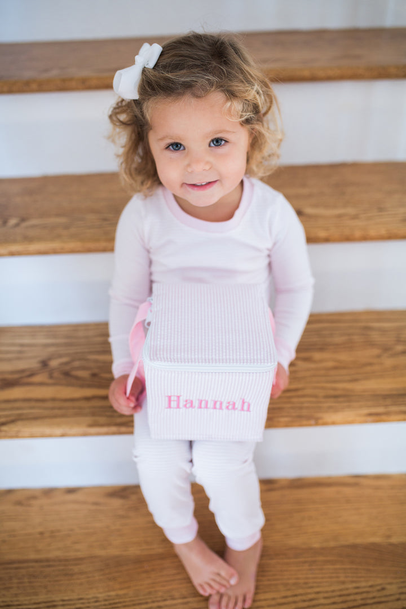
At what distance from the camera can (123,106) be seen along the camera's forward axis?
0.86 m

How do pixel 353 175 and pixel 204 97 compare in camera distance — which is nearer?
pixel 204 97

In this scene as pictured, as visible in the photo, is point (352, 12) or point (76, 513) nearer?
point (76, 513)

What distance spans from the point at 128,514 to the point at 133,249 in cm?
53

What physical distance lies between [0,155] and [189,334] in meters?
0.71

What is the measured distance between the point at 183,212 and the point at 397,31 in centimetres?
81

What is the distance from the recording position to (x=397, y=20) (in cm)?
129

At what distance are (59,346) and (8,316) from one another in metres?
0.16

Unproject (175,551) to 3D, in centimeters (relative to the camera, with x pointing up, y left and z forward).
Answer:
(-47, 5, 96)

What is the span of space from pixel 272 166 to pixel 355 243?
24 centimetres

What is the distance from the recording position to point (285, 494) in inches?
41.2

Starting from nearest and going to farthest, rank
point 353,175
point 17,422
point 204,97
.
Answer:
1. point 204,97
2. point 17,422
3. point 353,175

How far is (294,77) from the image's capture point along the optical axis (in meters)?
1.02

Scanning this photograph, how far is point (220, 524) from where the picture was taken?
0.88 m

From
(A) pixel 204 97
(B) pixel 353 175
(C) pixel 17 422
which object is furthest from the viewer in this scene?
(B) pixel 353 175

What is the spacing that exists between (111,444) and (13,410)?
0.19m

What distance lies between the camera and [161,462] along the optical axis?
32.6 inches

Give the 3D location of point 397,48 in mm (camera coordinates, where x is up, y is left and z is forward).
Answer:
(571, -435, 1134)

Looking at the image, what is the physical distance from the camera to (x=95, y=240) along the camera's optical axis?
96 cm

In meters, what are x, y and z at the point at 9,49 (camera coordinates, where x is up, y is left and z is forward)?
(0.62, 0.47, 1.23)

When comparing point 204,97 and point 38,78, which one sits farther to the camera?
point 38,78

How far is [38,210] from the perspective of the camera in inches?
41.4

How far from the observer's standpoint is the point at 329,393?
0.94 m
